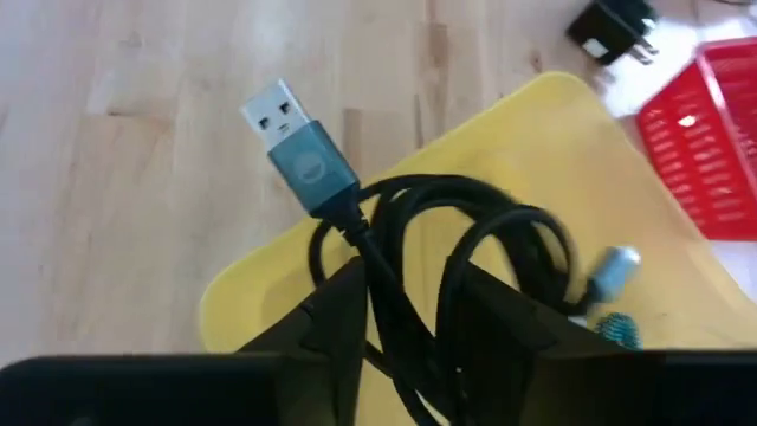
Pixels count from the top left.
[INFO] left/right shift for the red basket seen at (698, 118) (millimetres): right 174
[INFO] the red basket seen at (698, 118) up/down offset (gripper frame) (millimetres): up 29
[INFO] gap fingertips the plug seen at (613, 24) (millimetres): 240
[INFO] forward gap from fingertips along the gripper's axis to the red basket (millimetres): 129
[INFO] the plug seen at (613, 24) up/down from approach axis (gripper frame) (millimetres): up 82
